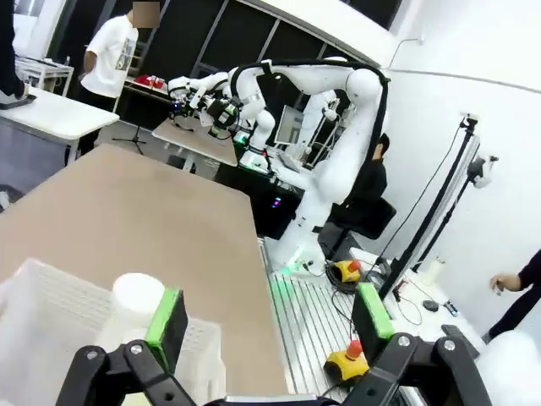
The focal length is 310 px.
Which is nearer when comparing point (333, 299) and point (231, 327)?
point (231, 327)

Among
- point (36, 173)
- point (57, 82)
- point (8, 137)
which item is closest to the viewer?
point (36, 173)

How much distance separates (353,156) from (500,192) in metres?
2.073

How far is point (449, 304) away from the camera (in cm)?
124.9

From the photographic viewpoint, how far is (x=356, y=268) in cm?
111.2

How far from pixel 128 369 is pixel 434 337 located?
1163mm

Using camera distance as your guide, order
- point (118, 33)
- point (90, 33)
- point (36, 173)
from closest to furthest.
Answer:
point (118, 33) → point (36, 173) → point (90, 33)

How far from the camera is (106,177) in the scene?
78.7 cm

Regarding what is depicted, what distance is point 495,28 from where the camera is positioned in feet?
7.390

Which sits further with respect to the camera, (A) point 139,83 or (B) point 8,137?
(A) point 139,83

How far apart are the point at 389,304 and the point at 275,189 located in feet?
6.792

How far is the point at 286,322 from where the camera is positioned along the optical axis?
31.44 inches

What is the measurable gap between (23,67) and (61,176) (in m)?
3.368

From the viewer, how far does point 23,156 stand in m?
2.197

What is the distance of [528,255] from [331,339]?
1.952 metres

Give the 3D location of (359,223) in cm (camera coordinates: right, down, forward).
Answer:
(85.4, 13.4, 278.0)

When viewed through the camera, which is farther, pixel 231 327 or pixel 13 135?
pixel 13 135

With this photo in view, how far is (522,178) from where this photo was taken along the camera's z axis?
187.3 centimetres

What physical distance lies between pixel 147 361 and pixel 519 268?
8.376 feet

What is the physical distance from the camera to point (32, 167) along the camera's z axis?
2.124 m

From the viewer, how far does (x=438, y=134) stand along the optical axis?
300.6cm

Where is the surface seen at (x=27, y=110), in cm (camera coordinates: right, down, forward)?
(-102.3, -42.0, 95.9)

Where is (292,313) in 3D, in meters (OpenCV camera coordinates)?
(0.070, 0.300, 0.847)
